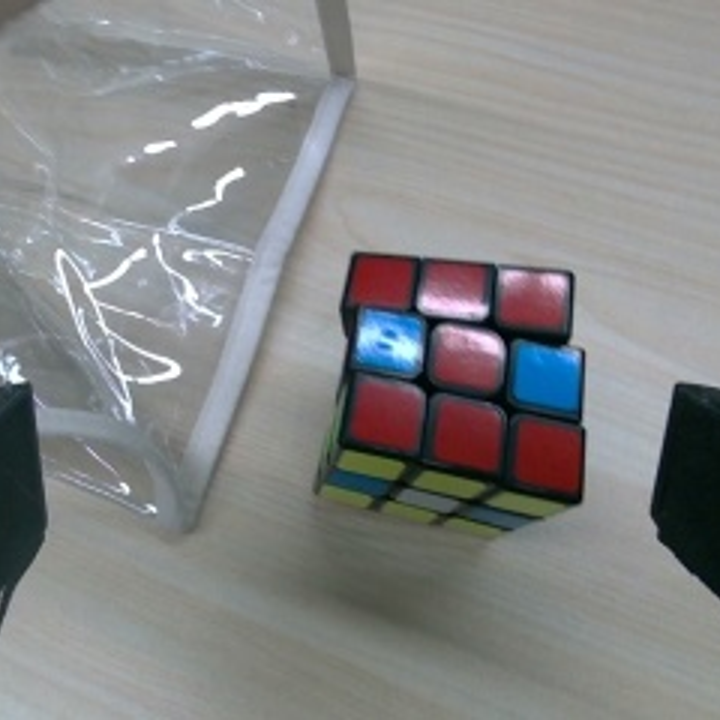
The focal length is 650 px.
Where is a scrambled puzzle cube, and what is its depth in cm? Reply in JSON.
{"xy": [457, 442], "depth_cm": 14.6}
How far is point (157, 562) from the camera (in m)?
0.195
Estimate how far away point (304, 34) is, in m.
0.292
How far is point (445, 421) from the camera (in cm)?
14.8
